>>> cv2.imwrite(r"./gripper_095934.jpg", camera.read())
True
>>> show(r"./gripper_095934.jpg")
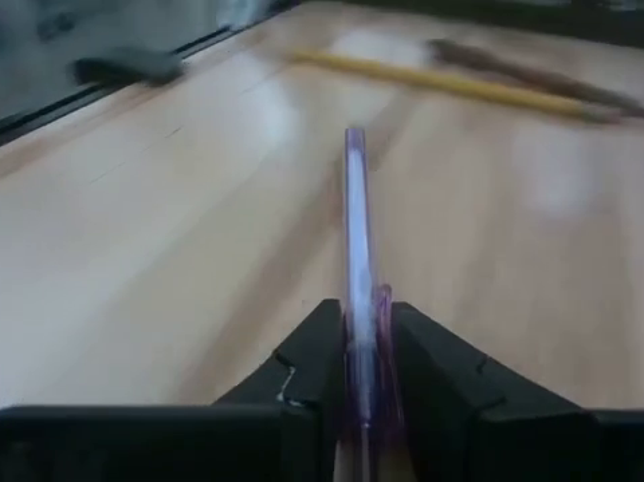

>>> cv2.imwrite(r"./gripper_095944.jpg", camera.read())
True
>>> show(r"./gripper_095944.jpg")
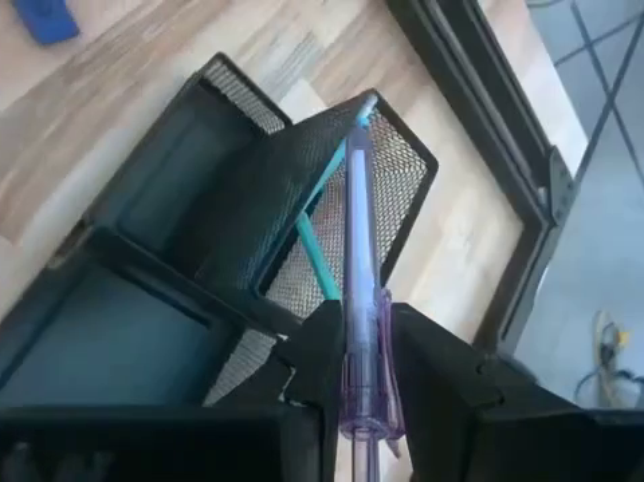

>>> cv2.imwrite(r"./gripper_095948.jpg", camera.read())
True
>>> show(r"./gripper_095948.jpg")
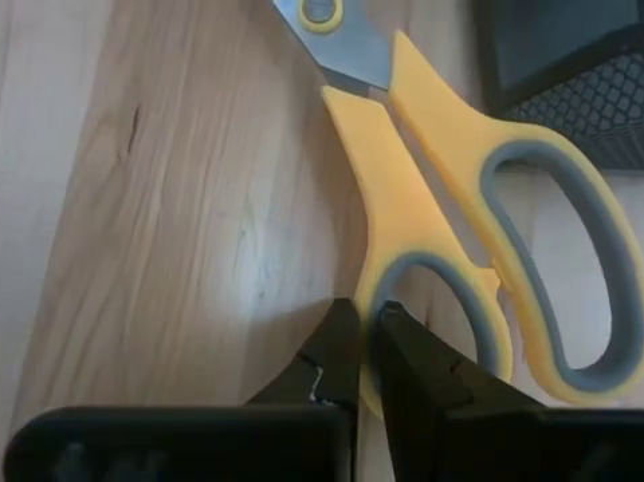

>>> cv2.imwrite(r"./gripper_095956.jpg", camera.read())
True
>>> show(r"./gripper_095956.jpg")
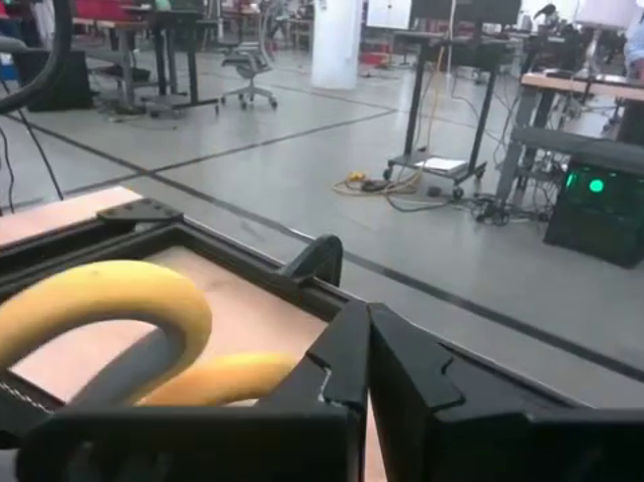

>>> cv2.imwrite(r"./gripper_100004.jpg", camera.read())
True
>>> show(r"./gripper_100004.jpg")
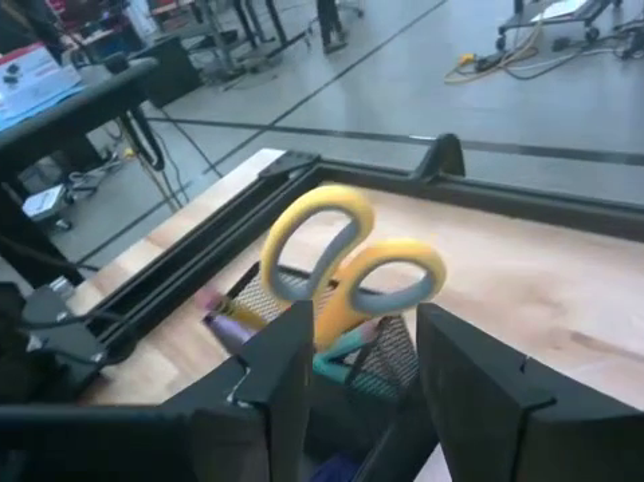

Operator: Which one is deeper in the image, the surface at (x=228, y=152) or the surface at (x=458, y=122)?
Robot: The surface at (x=228, y=152).
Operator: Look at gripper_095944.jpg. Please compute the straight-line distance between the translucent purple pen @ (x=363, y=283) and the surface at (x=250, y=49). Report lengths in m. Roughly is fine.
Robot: Approx. 0.21 m.
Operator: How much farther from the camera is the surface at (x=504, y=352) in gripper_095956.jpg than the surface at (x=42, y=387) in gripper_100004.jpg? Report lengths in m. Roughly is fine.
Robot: 1.28 m.
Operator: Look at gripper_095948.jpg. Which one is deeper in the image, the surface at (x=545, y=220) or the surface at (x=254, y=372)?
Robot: The surface at (x=545, y=220).
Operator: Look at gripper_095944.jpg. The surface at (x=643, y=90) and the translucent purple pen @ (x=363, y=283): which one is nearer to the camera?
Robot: The translucent purple pen @ (x=363, y=283).
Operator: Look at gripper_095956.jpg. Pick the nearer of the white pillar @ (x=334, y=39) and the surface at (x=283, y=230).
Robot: The surface at (x=283, y=230).
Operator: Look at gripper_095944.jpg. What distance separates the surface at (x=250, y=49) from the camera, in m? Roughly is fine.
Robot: Approx. 0.26 m.
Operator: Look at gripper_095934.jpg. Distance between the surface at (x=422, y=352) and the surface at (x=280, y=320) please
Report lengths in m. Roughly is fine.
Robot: Approx. 0.03 m.
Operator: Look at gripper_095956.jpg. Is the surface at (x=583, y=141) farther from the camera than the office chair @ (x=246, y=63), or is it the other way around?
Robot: The office chair @ (x=246, y=63).
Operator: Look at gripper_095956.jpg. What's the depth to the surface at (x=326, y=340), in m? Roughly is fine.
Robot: Approx. 0.08 m.
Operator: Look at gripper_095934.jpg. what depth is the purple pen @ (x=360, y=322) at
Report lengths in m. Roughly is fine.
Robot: Approx. 0.09 m.
